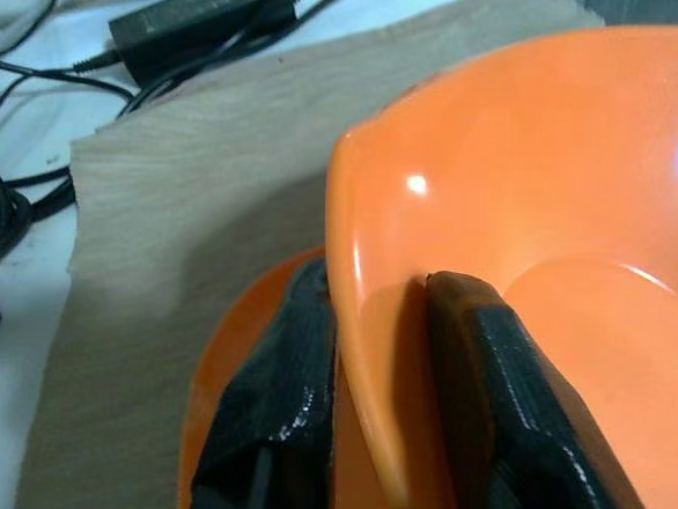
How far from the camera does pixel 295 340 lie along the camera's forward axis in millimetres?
69

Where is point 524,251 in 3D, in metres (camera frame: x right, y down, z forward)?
(0.053, -0.001, 0.134)

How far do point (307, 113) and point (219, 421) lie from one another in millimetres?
258

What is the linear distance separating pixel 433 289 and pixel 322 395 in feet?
0.119

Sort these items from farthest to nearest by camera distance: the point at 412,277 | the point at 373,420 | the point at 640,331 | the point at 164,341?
the point at 164,341, the point at 640,331, the point at 412,277, the point at 373,420

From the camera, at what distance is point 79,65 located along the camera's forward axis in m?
0.348

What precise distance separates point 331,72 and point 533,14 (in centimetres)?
14.1

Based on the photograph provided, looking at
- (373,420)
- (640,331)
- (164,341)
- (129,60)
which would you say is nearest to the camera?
(373,420)

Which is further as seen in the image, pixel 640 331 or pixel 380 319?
pixel 640 331

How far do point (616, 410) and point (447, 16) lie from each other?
29.8 centimetres

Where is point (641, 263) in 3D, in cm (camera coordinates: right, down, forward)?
(9.3, 0.3, 14.3)

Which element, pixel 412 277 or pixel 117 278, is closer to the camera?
pixel 412 277

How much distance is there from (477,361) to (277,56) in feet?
1.034

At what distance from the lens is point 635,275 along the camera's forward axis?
142mm

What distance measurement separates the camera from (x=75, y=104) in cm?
34.1

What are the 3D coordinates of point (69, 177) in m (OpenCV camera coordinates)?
(-0.165, -0.047, 0.288)

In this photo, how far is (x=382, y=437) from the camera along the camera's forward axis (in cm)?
7.1

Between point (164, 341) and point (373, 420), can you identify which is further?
point (164, 341)

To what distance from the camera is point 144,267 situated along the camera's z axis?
24.7 centimetres

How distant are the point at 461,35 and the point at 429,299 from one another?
280mm

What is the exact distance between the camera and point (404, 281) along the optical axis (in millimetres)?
97

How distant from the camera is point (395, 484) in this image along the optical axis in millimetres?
68

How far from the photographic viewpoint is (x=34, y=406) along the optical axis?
214 mm
